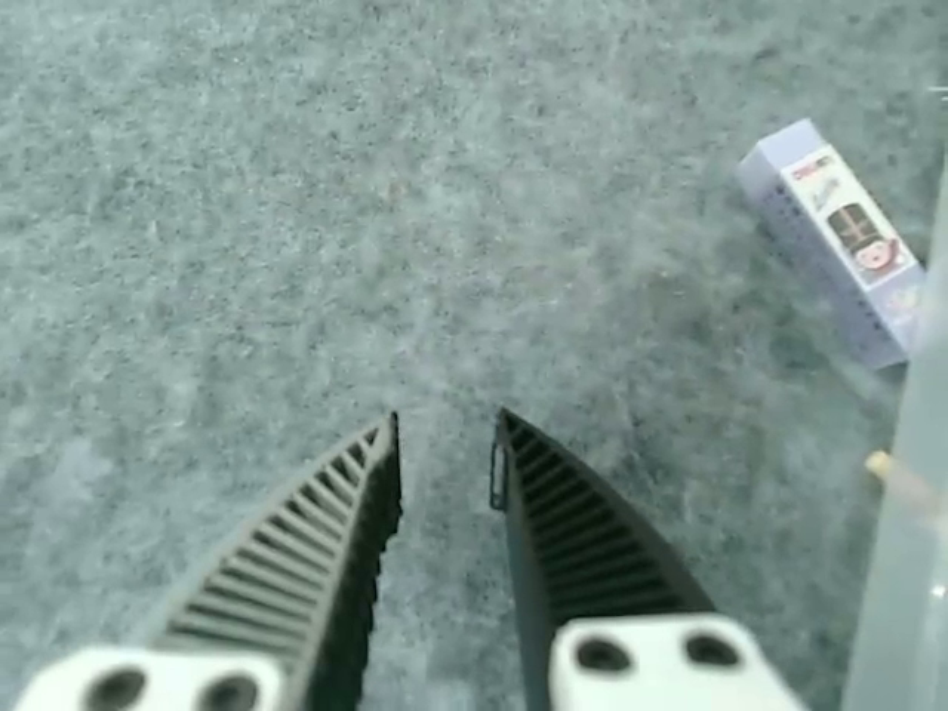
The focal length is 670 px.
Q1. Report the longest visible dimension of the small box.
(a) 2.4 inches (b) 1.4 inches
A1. (a)

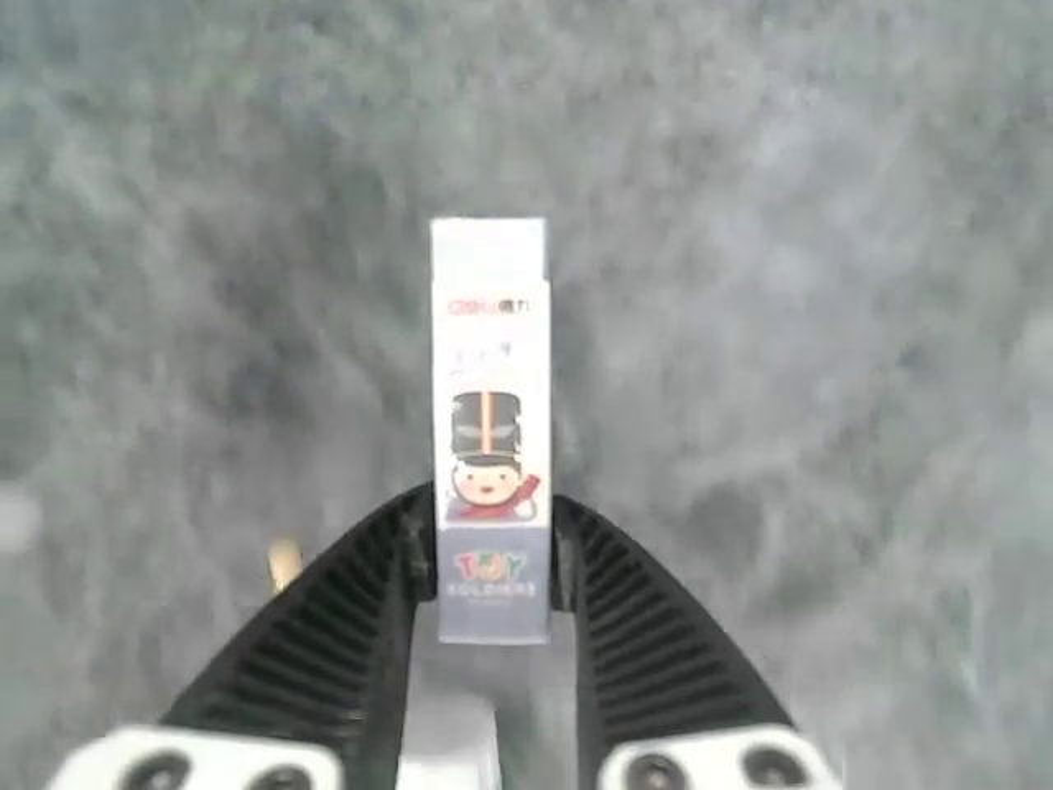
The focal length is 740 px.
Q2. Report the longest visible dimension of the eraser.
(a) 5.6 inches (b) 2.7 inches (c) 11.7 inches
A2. (b)

